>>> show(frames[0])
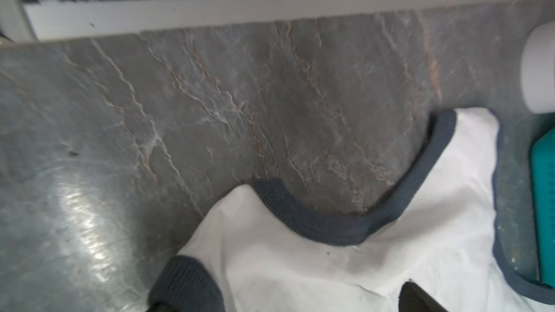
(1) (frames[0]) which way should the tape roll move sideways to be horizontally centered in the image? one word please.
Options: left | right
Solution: left
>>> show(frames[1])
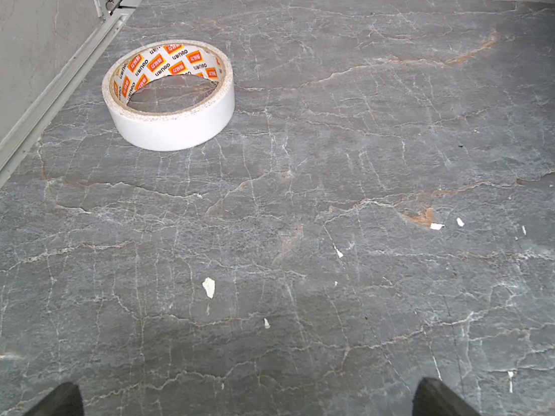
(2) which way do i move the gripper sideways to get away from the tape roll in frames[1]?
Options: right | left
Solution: right
